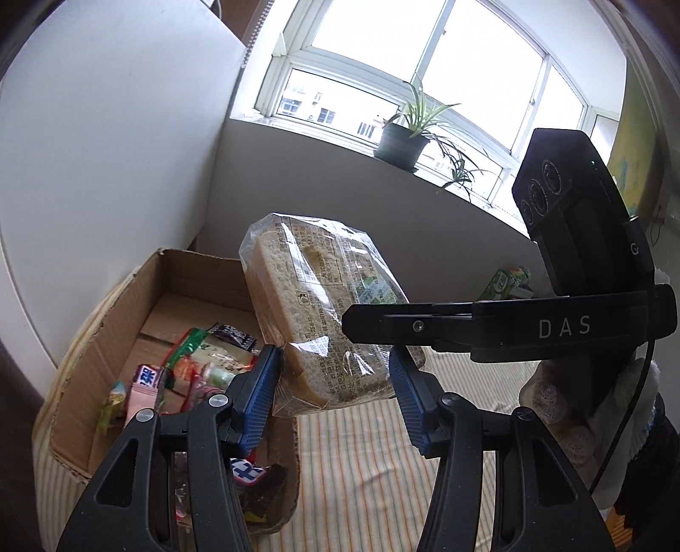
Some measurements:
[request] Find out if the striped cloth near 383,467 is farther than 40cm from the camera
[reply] nope
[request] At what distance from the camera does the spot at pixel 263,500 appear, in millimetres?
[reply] I'd estimate 115mm.
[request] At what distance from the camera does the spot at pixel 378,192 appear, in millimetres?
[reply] Roughly 718mm from the viewpoint.
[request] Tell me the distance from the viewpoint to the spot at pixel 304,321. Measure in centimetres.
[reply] That's 11.7cm.
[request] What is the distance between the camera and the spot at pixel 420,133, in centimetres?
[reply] Depth: 62.0cm.
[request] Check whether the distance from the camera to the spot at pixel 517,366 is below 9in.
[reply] nope
